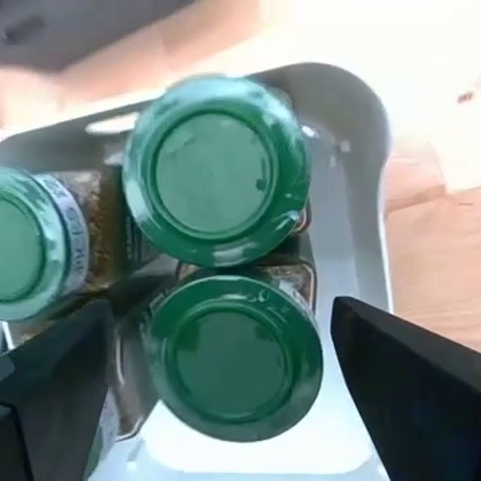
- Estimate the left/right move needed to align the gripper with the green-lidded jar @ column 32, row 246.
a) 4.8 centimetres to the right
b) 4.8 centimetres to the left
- b
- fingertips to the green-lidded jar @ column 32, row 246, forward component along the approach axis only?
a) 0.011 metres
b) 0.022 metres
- a
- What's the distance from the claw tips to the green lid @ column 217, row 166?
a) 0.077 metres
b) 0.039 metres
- b
